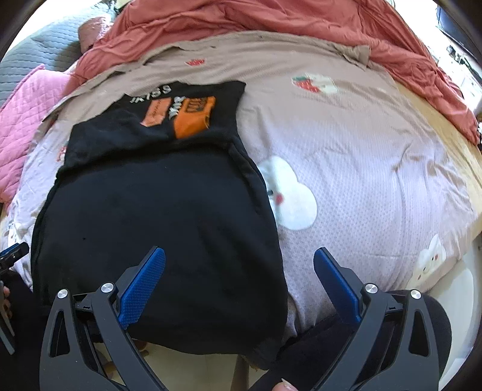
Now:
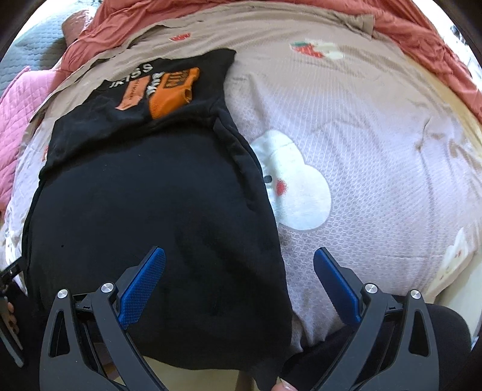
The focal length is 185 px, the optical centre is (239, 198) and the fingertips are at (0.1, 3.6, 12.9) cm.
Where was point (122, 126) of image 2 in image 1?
[148, 141]
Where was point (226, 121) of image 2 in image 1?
[239, 147]
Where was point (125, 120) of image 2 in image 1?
[151, 136]
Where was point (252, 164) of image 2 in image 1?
[259, 181]
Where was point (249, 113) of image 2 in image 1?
[256, 141]
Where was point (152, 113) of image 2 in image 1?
[176, 134]
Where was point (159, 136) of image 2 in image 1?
[181, 153]
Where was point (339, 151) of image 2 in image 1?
[325, 173]
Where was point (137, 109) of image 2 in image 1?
[160, 127]
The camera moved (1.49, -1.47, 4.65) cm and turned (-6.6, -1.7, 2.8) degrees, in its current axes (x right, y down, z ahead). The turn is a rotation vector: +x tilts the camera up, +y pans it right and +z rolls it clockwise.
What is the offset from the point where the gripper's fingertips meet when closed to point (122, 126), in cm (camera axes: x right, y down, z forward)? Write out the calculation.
In image 1: (148, 141)
Lens distortion: too large to triangulate
Depth ≈ 17.7 cm
Right of the camera ≈ -14.0 cm
Down from the camera ≈ -8.6 cm
From the fingertips = (right, down, depth) - fingertips = (-14.0, -8.6, 17.7) - (0.1, 3.6, 12.9) = (-14.1, -12.2, 4.8) cm
If I closed now, would that point be between the fingertips? no
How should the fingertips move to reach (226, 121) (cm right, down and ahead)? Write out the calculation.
In image 1: (239, 147)
Lens distortion: too large to triangulate
Depth ≈ 16.4 cm
Right of the camera ≈ -1.2 cm
Down from the camera ≈ -7.2 cm
From the fingertips = (right, down, depth) - fingertips = (-1.2, -7.2, 16.4) - (0.1, 3.6, 12.9) = (-1.3, -10.8, 3.5) cm
If I closed now, would that point be between the fingertips? no
